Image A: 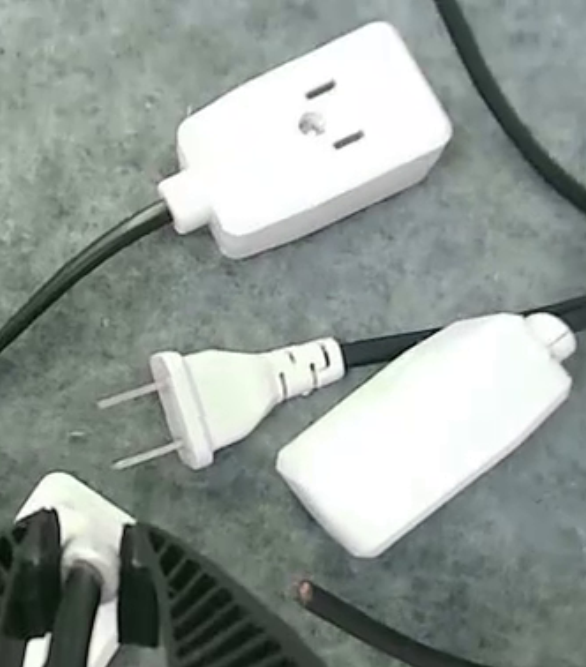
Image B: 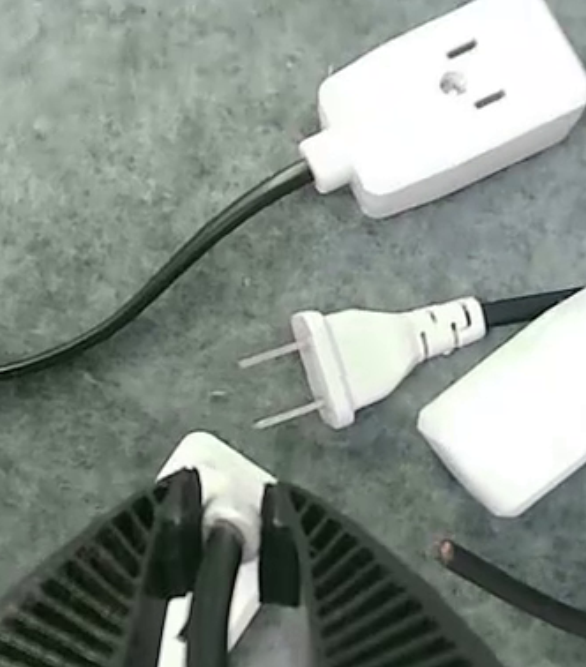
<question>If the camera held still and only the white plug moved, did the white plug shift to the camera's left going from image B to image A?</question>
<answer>yes</answer>
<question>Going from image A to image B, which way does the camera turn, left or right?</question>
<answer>left</answer>
